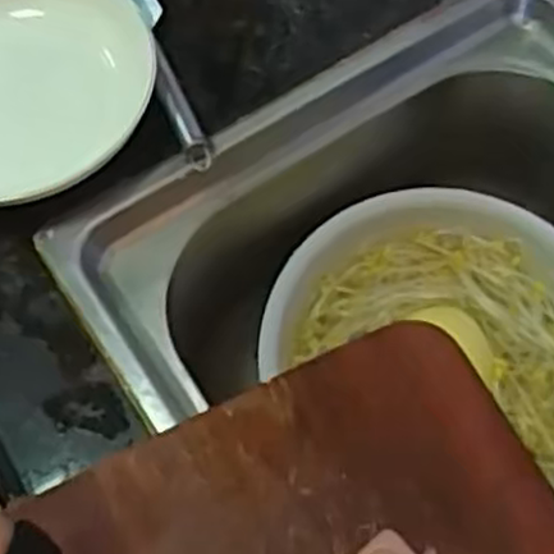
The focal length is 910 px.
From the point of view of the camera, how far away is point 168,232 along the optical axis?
55.4cm

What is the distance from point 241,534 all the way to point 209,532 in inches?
0.59

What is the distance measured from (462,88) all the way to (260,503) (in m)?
0.321

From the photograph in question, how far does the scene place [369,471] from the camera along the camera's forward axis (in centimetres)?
45.7

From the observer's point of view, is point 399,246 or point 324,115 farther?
point 399,246

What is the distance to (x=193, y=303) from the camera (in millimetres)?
626

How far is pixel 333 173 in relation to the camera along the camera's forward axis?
0.633 m

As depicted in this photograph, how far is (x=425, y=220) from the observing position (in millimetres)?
664

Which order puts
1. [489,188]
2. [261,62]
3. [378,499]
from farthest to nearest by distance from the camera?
[489,188], [261,62], [378,499]

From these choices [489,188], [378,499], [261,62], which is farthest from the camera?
[489,188]

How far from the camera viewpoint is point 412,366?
0.479m

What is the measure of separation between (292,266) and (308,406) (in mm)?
181

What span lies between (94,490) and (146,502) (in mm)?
25

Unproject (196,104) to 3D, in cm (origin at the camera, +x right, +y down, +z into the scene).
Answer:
(-5.1, -10.9, 56.6)

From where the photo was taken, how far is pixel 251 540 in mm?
439

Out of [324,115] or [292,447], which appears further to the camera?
[324,115]

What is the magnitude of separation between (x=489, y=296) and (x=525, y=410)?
3.34 inches

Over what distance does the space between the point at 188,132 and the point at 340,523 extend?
0.796 ft

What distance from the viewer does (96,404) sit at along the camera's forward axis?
495 millimetres

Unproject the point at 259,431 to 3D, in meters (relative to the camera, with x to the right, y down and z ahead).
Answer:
(-0.009, 0.077, 0.462)

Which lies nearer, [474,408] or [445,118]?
[474,408]

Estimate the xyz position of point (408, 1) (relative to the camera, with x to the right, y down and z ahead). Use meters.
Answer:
(0.089, -0.185, 0.596)

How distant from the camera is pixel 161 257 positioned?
0.548m
